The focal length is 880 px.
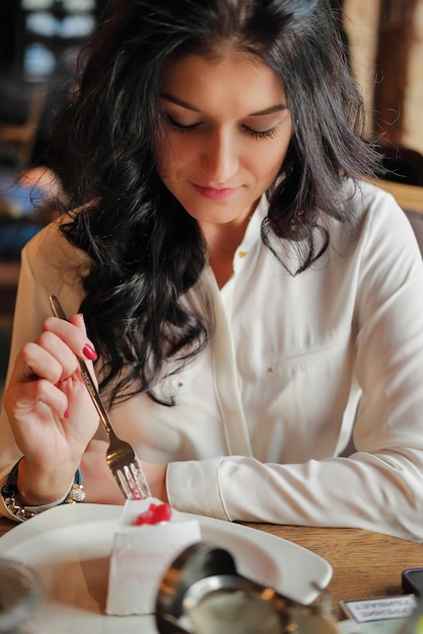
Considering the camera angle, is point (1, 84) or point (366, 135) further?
point (1, 84)

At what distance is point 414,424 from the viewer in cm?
123

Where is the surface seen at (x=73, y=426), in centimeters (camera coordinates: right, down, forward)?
(-18, 14, 115)

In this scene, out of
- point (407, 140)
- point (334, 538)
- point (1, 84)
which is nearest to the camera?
point (334, 538)

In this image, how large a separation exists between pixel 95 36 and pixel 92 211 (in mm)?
268

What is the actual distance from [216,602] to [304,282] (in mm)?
839

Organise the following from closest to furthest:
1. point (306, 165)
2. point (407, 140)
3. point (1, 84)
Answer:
1. point (306, 165)
2. point (407, 140)
3. point (1, 84)

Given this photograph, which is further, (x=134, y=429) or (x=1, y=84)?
(x=1, y=84)

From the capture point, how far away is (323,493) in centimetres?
110

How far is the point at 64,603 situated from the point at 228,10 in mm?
733

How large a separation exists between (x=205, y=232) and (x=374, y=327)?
1.04ft

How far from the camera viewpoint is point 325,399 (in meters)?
1.41

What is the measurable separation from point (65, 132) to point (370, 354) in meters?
0.57

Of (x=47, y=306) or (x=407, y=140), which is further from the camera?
(x=407, y=140)

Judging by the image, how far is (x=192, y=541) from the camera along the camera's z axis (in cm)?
83

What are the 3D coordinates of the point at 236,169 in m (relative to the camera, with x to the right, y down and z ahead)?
(0.03, -0.20, 1.16)

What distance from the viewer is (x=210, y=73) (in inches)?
43.3

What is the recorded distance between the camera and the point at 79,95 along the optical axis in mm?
1280

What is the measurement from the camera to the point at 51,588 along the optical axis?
33.7 inches

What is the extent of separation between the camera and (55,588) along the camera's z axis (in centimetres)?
86

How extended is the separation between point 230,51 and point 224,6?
56 millimetres

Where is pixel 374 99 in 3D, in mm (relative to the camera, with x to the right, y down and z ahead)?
(653, -871, 3506)

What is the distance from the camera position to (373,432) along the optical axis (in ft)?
4.23
